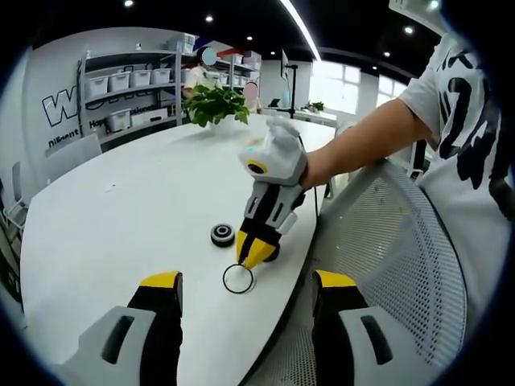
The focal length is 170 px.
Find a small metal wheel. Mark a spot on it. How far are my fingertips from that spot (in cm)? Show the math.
Where the fingertips would meet: at (259, 276), depth ≈ 11.6 cm
Small metal wheel: at (222, 232), depth ≈ 28.6 cm
Forward = object depth - fingertip depth = 28.6 - 11.6 = 17.0 cm
Right of the fingertips ≈ -5.9 cm
Down from the fingertips ≈ 0.4 cm
Total distance = √(forward² + right² + down²) = √(17.0² + (-5.9)² + 0.4²) = 18.0 cm
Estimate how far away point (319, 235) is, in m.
0.344
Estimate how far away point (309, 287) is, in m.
0.232
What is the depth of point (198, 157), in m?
0.632
